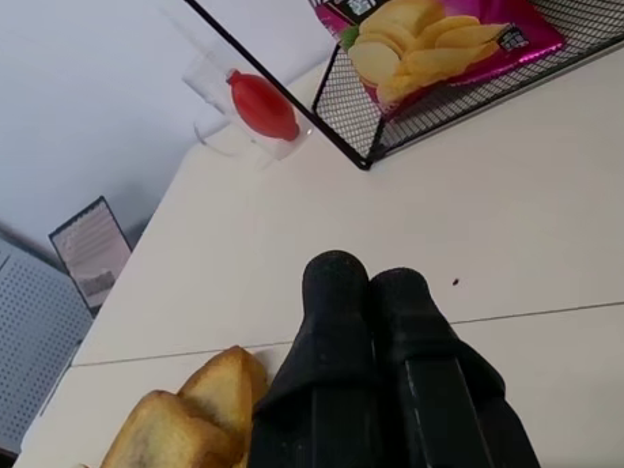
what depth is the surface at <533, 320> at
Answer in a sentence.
Relative to the camera, the surface at <533, 320> sits at a depth of 22.9 cm.
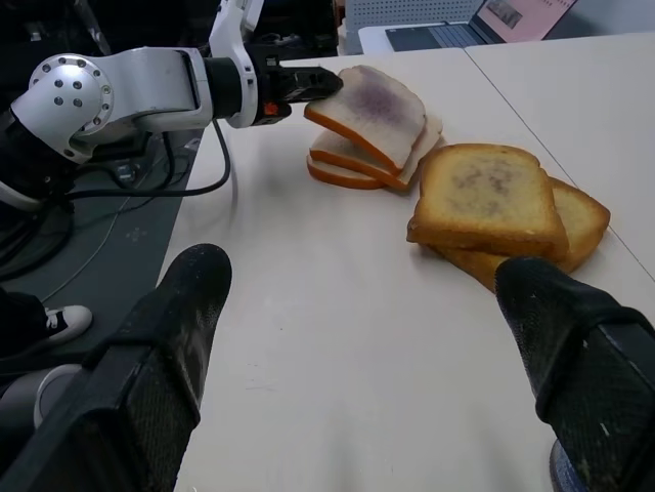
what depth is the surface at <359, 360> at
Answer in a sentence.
Relative to the camera, the surface at <359, 360> sits at a depth of 26.3 cm.
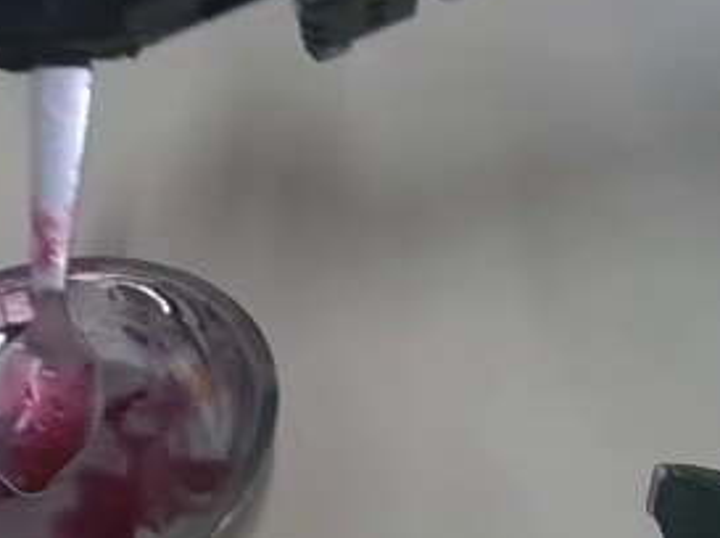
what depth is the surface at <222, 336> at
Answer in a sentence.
Relative to the camera, the surface at <222, 336> sits at a depth of 26.9 cm.
